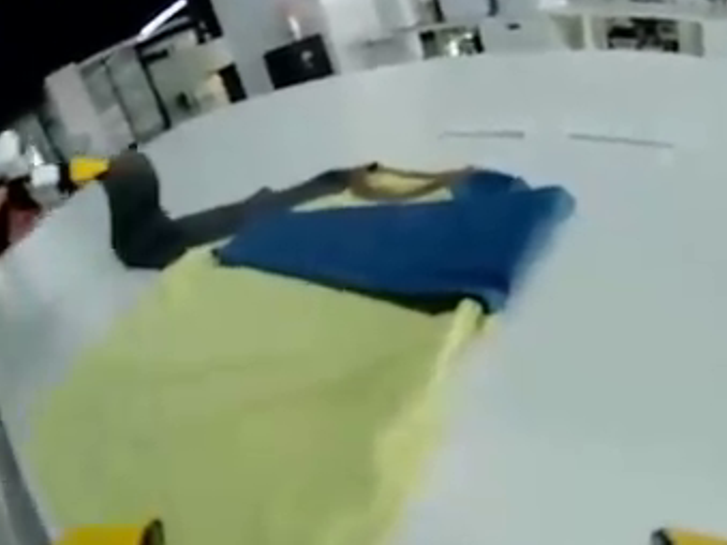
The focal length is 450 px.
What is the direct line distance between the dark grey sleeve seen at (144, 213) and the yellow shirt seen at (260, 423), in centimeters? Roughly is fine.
~40 cm

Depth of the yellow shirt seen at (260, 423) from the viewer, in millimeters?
That's 238 mm.

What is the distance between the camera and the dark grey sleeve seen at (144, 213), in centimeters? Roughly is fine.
The camera is 53 cm from the dark grey sleeve seen at (144, 213).

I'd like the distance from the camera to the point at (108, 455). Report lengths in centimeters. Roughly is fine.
It's 26 cm away.

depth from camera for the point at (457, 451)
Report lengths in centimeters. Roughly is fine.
Around 19 cm.

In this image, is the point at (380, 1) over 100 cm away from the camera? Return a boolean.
True

